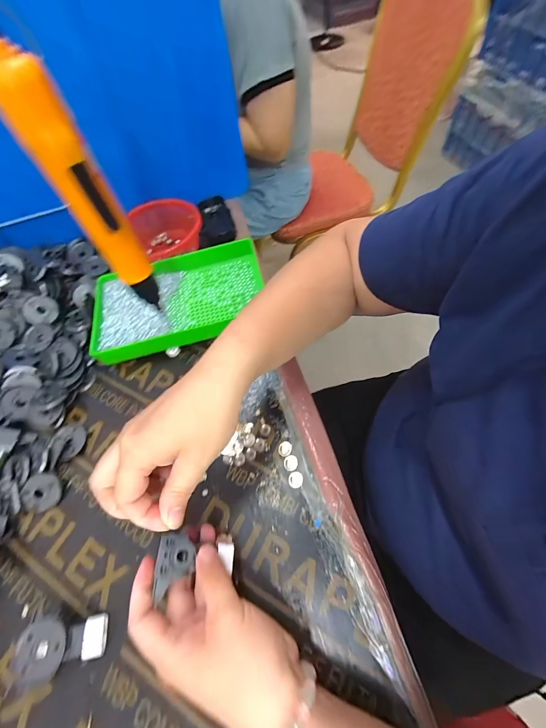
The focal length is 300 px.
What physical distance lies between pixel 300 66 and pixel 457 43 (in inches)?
16.76

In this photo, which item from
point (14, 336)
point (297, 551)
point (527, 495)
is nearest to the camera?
point (527, 495)

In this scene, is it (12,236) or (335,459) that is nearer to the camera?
(335,459)

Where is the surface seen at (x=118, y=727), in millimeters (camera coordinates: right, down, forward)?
(-128, 302, 247)

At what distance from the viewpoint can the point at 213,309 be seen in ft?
1.429

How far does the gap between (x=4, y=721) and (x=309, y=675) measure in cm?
27.4

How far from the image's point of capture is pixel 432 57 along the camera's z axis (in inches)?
29.49

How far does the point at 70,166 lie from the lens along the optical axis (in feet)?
0.662

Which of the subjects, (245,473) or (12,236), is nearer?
(245,473)

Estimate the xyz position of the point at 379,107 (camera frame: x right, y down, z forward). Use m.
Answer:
(0.333, -0.803, 0.931)

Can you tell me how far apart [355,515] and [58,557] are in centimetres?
31.4

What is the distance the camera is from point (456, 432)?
0.783 feet

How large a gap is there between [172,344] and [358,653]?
38.0 cm

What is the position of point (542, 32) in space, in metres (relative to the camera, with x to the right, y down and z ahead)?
(1.086, -1.339, 1.198)

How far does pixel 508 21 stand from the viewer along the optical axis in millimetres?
1256

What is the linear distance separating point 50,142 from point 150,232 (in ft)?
1.256

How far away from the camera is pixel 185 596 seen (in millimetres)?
251

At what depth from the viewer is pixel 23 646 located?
25.6cm

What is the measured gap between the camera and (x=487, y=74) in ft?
4.529

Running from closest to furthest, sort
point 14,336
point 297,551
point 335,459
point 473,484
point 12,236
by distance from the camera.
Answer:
point 473,484
point 297,551
point 335,459
point 14,336
point 12,236

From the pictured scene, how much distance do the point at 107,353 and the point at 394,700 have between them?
451 millimetres

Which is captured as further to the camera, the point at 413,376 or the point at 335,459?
the point at 413,376

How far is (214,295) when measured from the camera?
447mm
